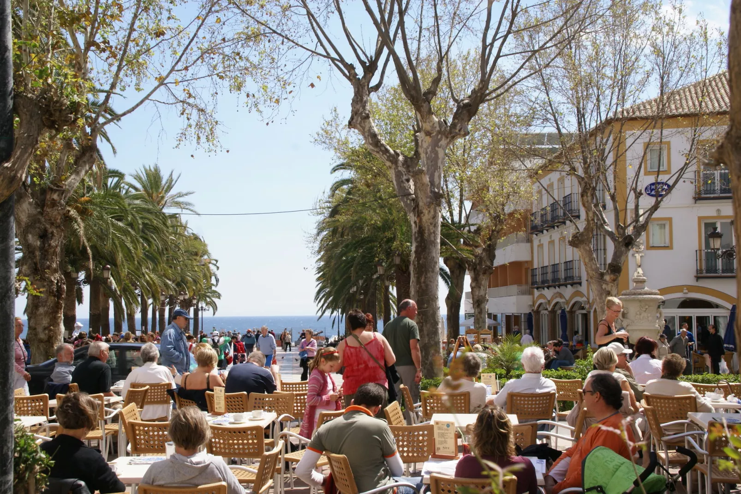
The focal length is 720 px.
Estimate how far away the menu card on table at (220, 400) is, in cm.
794.9
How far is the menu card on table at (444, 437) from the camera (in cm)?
546.5
